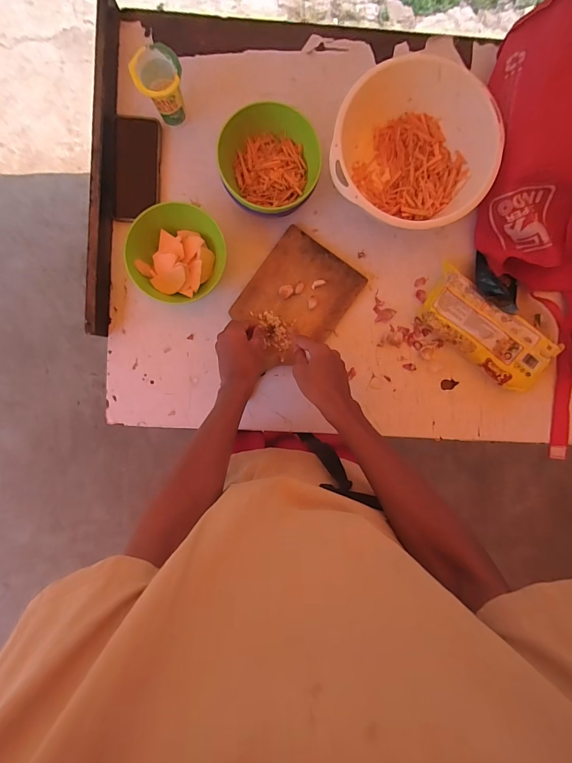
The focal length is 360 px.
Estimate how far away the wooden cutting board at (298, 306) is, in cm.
61.3
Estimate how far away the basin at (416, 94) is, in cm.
57.6
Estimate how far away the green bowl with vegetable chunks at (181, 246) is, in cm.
58.0
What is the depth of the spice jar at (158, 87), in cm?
55.5
